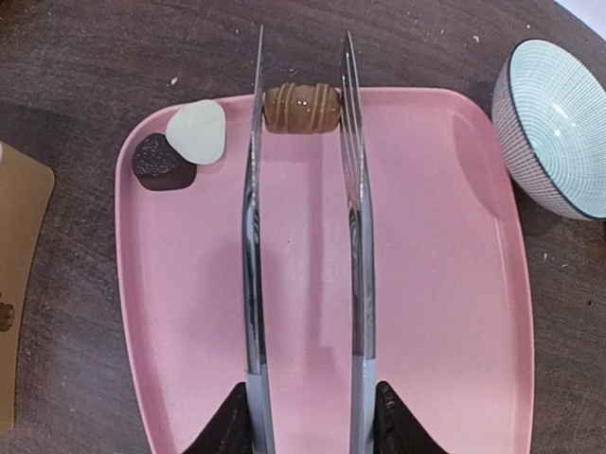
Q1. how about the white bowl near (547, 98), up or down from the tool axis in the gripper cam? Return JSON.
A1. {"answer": "up"}

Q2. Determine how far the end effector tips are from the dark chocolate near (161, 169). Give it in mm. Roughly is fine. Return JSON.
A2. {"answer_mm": 121}

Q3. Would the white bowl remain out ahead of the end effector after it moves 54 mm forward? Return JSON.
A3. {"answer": true}

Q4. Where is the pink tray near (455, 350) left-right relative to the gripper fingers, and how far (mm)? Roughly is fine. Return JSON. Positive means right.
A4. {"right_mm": 81}

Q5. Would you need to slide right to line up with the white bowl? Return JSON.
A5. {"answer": true}

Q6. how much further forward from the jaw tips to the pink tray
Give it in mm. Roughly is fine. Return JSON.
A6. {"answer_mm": 54}

